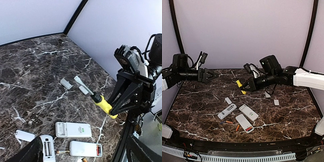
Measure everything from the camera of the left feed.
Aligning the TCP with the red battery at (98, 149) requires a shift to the right.
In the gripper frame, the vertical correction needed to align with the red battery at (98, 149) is 303mm down.
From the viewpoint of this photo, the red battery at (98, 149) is 382mm away.
